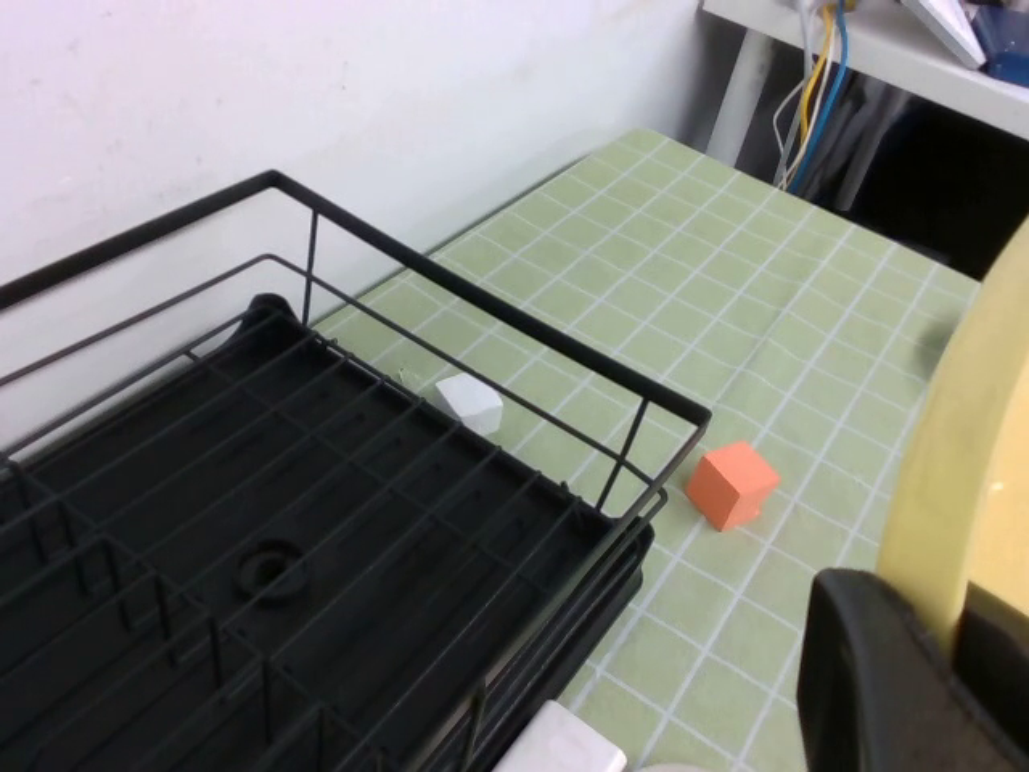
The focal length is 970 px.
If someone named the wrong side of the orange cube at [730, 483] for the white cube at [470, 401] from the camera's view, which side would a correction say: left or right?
Left.

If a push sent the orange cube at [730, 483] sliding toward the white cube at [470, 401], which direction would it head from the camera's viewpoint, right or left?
Left.

